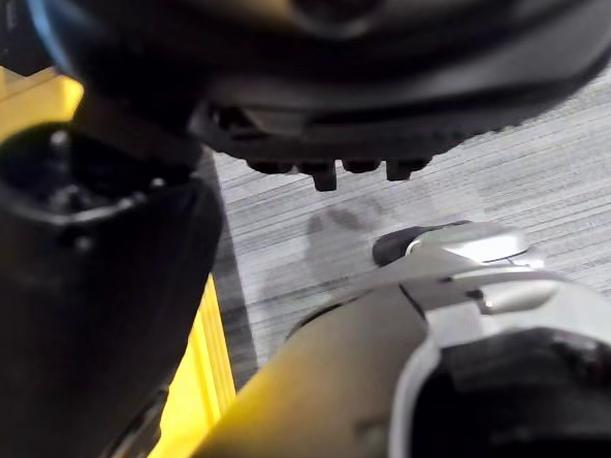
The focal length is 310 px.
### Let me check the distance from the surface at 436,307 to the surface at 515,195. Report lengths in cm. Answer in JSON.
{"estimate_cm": 60.4}

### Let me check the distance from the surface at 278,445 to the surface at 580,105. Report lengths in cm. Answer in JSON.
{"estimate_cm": 76.6}

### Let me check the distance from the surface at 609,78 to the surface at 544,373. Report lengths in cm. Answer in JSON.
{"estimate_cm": 77.5}

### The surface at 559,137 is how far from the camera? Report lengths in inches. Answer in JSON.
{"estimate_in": 22.7}

